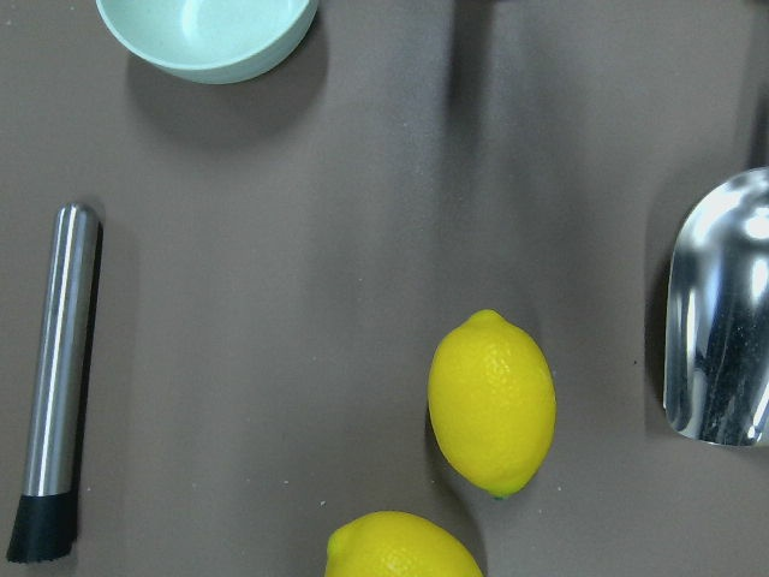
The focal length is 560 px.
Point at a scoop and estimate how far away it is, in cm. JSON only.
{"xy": [716, 339], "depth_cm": 30.5}
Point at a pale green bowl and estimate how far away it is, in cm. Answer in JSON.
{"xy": [201, 41], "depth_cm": 36.3}
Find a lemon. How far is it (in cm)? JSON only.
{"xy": [489, 387], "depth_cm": 26.3}
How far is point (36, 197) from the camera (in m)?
0.364
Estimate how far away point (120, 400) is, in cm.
34.0
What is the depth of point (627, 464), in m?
0.312
